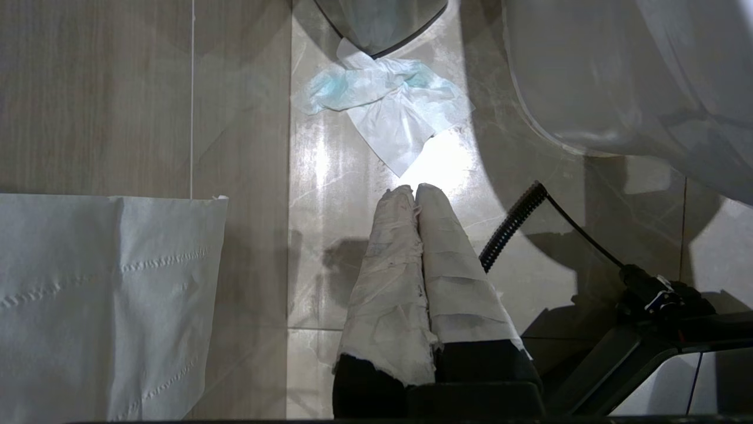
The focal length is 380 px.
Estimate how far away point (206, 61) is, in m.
0.352
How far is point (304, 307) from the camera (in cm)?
61.4
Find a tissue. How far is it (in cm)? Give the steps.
Location: (403, 103)
Endpoints: (361, 135), (411, 60)
Size in the image = sqrt((411 - 361)^2 + (135 - 60)^2) = 90 px
Real size ≈ 14.0 cm
Distance from the camera = focal length * real size / size in the image = 380 * 14.0 / 90 = 59.1 cm
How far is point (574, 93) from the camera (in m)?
0.470
